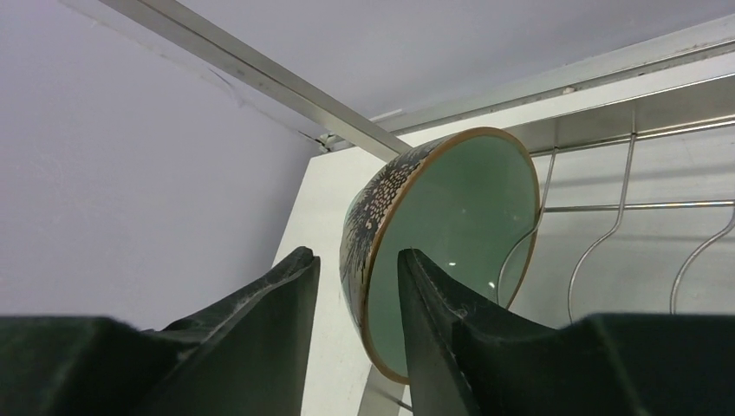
Question: Estimate how far pixel (x=673, y=216) lies from the mint-green bowl located at (x=459, y=225) in the physical scene. (Unit: cm)
Answer: 11.1 cm

Question: What's the camera's distance to pixel (x=447, y=147) in cm?
Answer: 14.4 cm

Question: Tell me the distance from the viewpoint to the mint-green bowl located at (x=459, y=225). (Unit: cm)
Answer: 20.3 cm

Question: Find the distance between pixel (x=51, y=227) and the camera. (Unit: cm)
Answer: 43.8 cm

